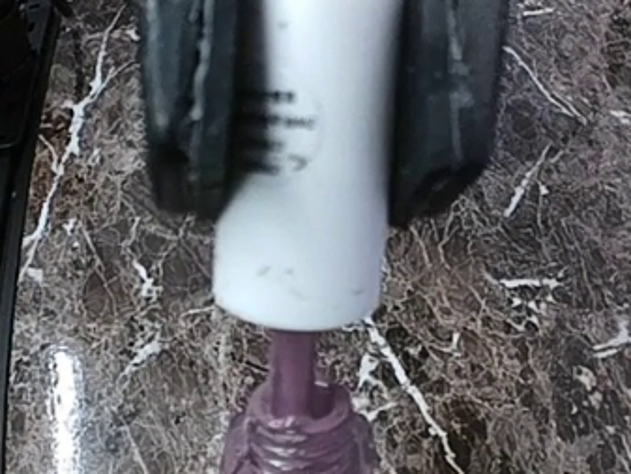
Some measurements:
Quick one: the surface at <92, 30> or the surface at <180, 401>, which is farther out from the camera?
The surface at <92, 30>.
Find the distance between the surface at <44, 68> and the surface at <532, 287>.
42 cm.
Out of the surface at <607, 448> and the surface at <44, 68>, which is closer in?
The surface at <607, 448>.
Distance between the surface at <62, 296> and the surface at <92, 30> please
28 cm.
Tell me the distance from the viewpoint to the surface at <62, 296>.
37 cm.
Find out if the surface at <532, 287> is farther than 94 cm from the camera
No.
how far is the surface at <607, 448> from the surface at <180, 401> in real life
24 cm.
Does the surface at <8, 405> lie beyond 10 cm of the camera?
Yes.
